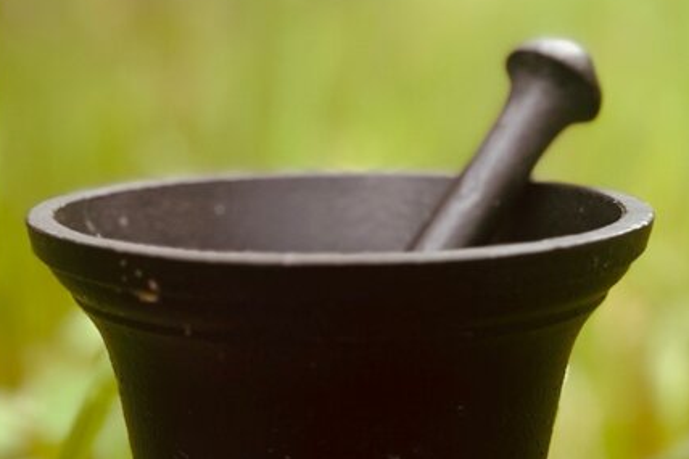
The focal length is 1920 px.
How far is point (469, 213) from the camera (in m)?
0.330
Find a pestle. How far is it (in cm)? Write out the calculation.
Pixel: (514, 142)
Edges: (437, 252), (580, 47)
Span in pixels = sqrt((580 - 437)^2 + (252 - 47)^2) = 250 px
Real span ≈ 4.4 cm
Distance from the camera = focal length * real span / span in pixels = 1920 * 4.4 / 250 = 33.8 cm
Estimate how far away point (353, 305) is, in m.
0.277
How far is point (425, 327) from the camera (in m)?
0.281
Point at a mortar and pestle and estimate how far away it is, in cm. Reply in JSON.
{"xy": [345, 437], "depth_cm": 29.5}
